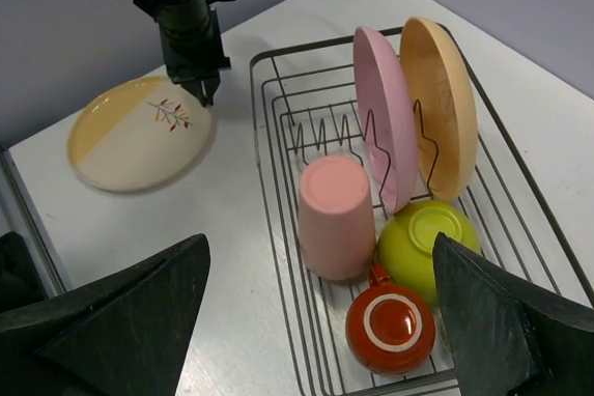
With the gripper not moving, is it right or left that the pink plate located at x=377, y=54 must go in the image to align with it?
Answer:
Left
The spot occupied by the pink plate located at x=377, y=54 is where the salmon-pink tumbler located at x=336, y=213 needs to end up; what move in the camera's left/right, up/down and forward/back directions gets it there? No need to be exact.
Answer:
4 cm to the right; 14 cm up; 2 cm forward
